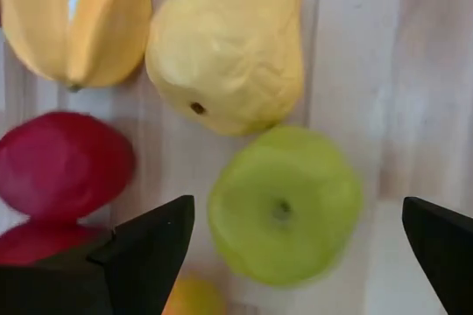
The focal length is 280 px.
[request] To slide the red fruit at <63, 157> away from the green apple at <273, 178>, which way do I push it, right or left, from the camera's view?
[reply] Left.
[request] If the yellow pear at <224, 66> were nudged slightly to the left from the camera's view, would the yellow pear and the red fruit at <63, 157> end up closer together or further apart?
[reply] Closer together.
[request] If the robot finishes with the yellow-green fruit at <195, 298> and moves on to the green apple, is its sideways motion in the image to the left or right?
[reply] Right.
